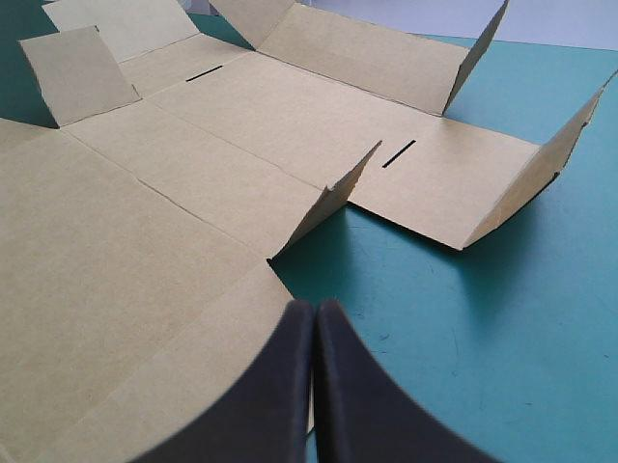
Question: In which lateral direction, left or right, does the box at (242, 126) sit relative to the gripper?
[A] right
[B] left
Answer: B

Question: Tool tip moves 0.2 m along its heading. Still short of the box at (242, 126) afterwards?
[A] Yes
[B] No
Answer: A

